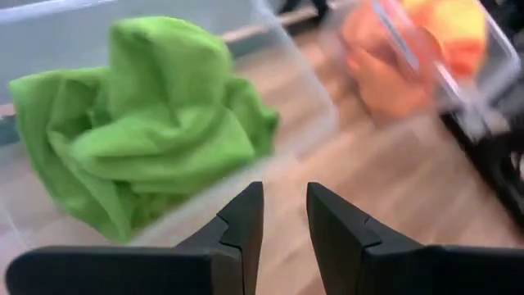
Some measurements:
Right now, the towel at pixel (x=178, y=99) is 13.1 cm from the gripper tips.
